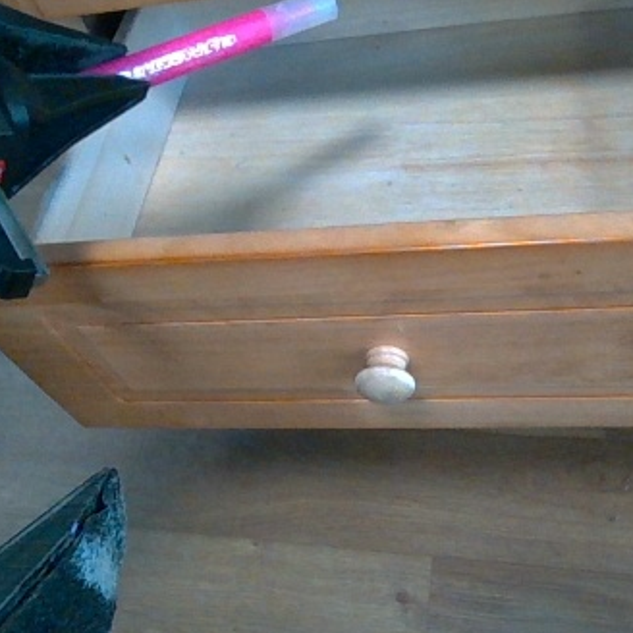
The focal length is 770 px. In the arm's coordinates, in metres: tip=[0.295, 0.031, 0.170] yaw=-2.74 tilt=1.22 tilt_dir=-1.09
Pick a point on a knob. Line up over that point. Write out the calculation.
Knob: pixel (386, 377)
Going straight down, the gripper lands: below the picture
Error right in the picture: about -0.031 m
Error up in the picture: about 0.134 m
Picture right, in the arm's axes = (cos(yaw), sin(yaw)) = (cos(-2.74), sin(-2.74)) = (-0.920, -0.391)
Picture up, in the arm's axes = (-sin(yaw), cos(yaw)) = (0.391, -0.920)
Move = error right * picture right + error up * picture up = -0.031 * (-0.920, -0.391) + 0.134 * (0.391, -0.920) = (0.081, -0.111) m
New position = tip + move = (0.295, 0.031) + (0.081, -0.111) = (0.376, -0.080) m
Length of the move = sqrt(0.081^2 + (-0.111)^2) = 0.137 m
Lined up already (within 0.02 m)? 0.137 >= 0.02, so no
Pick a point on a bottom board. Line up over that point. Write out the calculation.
Bottom board: pixel (456, 112)
Going straight down, the gripper lands: below the picture
Error right in the picture: about 0.009 m
Error up in the picture: about 0.345 m
Picture right, in the arm's axes = (cos(yaw), sin(yaw)) = (cos(-2.74), sin(-2.74)) = (-0.920, -0.391)
Picture up, in the arm's axes = (-sin(yaw), cos(yaw)) = (0.391, -0.920)
Move = error right * picture right + error up * picture up = 0.009 * (-0.920, -0.391) + 0.345 * (0.391, -0.920) = (0.127, -0.321) m
New position = tip + move = (0.295, 0.031) + (0.127, -0.321) = (0.422, -0.290) m
Length of the move = sqrt(0.127^2 + (-0.321)^2) = 0.345 m
Lined up already (within 0.02 m)? 0.345 >= 0.02, so no
